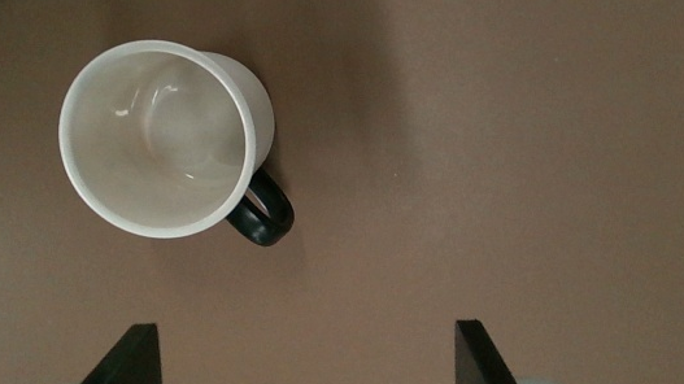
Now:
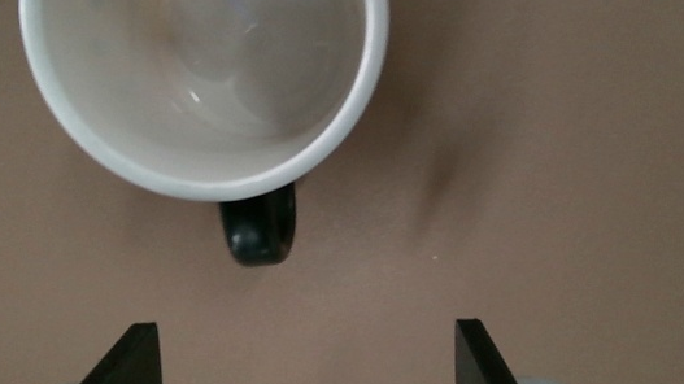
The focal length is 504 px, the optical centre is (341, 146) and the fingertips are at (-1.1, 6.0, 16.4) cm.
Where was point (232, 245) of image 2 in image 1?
[255, 238]
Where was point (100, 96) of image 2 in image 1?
[140, 207]
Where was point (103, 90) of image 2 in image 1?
[140, 204]
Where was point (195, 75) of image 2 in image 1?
[187, 165]
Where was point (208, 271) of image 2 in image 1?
[276, 272]
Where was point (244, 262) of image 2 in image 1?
[269, 244]
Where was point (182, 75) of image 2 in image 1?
[180, 170]
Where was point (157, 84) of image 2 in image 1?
[169, 183]
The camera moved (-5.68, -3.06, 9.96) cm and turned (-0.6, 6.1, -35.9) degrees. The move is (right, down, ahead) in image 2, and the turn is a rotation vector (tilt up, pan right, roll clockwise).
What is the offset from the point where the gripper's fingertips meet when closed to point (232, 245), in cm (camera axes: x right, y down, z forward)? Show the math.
In image 1: (255, 238)
Lens distortion: small
With the camera's turn undone = (255, 238) rotated by (0.6, -6.1, 35.9) degrees = (165, 149)
Shift in y = 149 − 245 = -96 px
Pixels from centre = 149 − 146 = 3 px
Depth = (focal length × move down − pixels from centre × move ahead) ÷ shift = (504 × (-3.06) − 3 × 9.96) ÷ (-96) = (-1542.24 − 29.88) ÷ (-96) = -1572.12 ÷ (-96) = 16.4 cm
Right of the camera = (x − centre x) × depth ÷ focal length = (232 − 341) × 16.4 ÷ 504 = -3.5 cm
Down from the camera = (y − centre y) × depth ÷ focal length = (245 − 146) × 16.4 ÷ 504 = 3.2 cm
Offset = (right, down, depth) − fingertips = (-3.5, 3.2, 16.4) − (-1.1, 6.0, 16.4) = (-2.4, -2.8, 0.0) cm
Between the fingers? no
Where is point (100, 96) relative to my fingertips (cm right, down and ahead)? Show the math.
In image 1: (140, 207)
Lens distortion: small
With the camera's turn undone = (140, 207) rotated by (0.6, -6.1, 35.9) degrees = (82, 52)
Shift in y = 52 − 96 = -44 px
Pixels from centre = 52 − 146 = -94 px
Depth = (focal length × move down − pixels from centre × move ahead) ÷ shift = (504 × (-3.06) − (-94) × 9.96) ÷ (-44) = (-1542.24 − (-936.24)) ÷ (-44) = -606 ÷ (-44) = 13.8 cm
Right of the camera = (x − centre x) × depth ÷ focal length = (100 − 341) × 13.8 ÷ 504 = -6.6 cm
Down from the camera = (y − centre y) × depth ÷ focal length = (96 − 146) × 13.8 ÷ 504 = -1.4 cm
Offset = (right, down, depth) − fingertips = (-6.6, -1.4, 13.8) − (-1.1, 6.0, 16.4) = (-5.5, -7.4, -2.6) cm
Between the fingers? no
